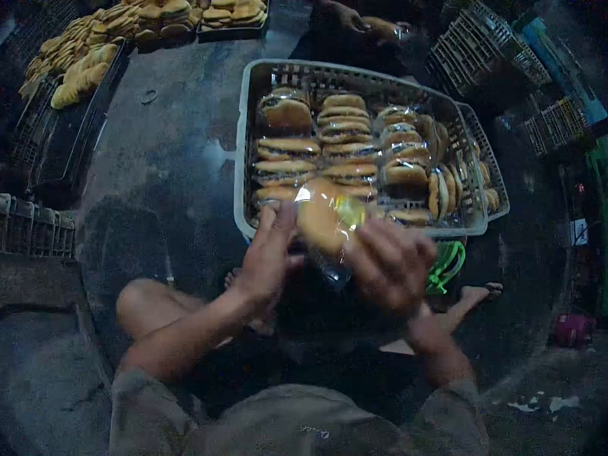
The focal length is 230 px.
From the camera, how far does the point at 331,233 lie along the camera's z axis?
24.7cm

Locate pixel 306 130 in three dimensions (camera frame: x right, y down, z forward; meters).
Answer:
(0.007, -0.240, 0.542)

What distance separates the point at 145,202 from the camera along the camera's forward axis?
27.92 inches

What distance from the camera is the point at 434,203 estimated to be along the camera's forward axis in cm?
51.5

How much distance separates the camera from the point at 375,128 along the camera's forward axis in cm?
53.9

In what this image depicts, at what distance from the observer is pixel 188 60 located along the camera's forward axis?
0.796 meters

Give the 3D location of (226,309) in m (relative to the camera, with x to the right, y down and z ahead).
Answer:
(-0.085, 0.090, 0.238)

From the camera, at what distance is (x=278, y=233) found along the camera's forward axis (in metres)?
0.231

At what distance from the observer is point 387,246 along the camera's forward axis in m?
0.220

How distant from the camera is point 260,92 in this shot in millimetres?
466

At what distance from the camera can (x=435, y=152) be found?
0.535 m

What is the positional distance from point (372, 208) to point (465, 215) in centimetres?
26.8

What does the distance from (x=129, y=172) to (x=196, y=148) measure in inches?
11.85

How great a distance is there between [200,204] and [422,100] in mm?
771

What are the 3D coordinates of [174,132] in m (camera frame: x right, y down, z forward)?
(-0.501, -0.381, 0.759)
